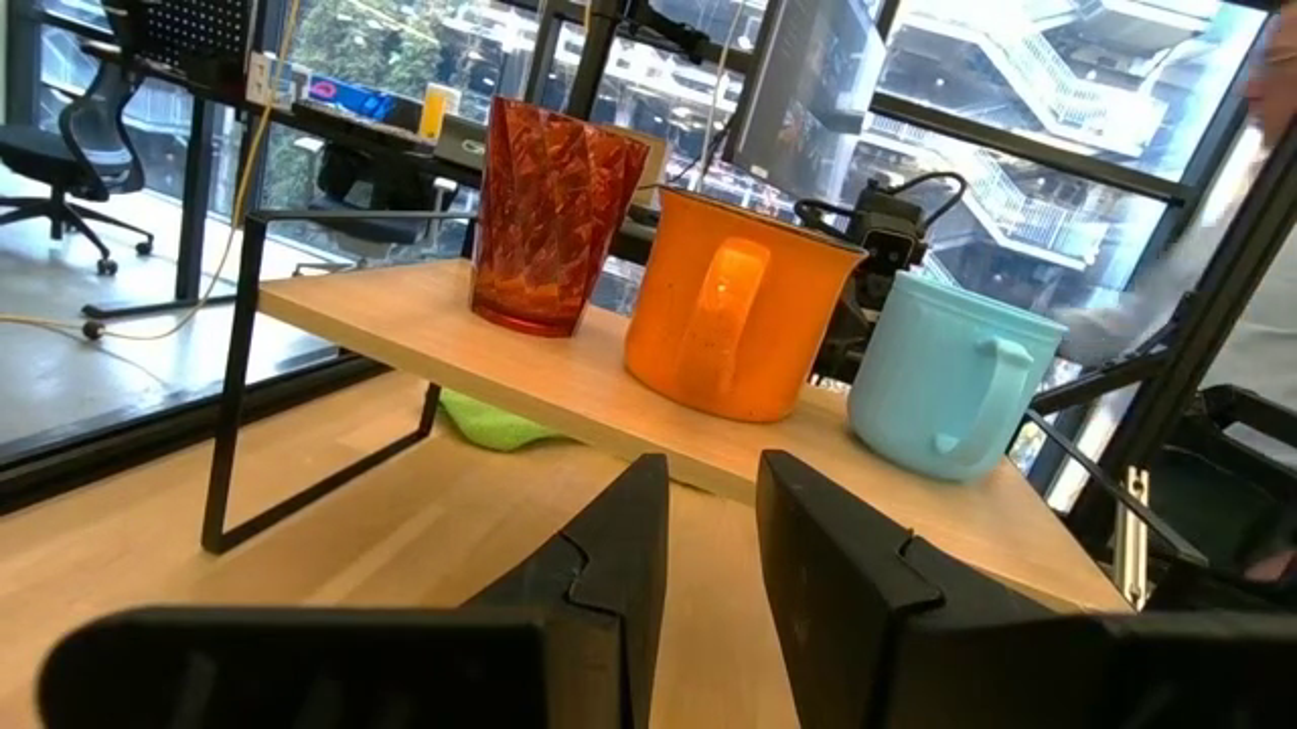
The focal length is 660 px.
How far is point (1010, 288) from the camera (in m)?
3.19
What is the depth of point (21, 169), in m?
2.25
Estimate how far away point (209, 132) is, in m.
2.29
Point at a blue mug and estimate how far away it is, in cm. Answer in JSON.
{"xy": [961, 351], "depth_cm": 30.5}
